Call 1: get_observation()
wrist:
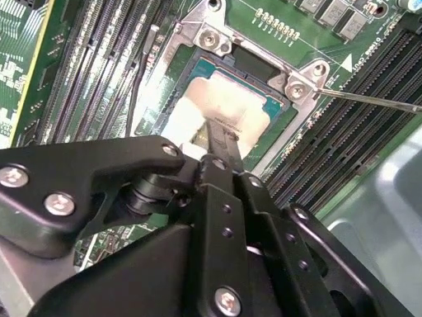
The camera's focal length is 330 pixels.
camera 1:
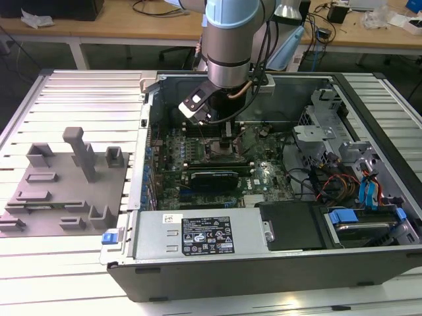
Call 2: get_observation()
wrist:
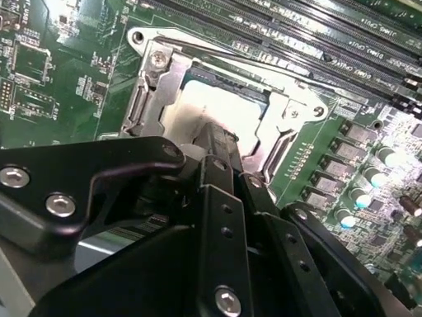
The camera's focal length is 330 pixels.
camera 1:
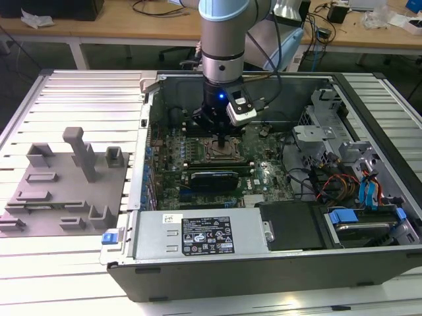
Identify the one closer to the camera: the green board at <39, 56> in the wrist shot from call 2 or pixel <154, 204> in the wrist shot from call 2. Pixel <154, 204> in the wrist shot from call 2.
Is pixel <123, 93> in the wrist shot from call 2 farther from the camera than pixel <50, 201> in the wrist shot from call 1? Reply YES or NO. YES.
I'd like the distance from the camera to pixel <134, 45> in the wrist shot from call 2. 15.1 cm.
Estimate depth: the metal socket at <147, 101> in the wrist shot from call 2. 15.7 cm.
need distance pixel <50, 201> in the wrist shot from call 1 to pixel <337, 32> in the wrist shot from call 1 13.1 cm.
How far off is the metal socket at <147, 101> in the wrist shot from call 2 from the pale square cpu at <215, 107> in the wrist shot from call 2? 3.3 cm.
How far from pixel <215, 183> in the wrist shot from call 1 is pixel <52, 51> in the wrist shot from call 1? 8.5 cm.
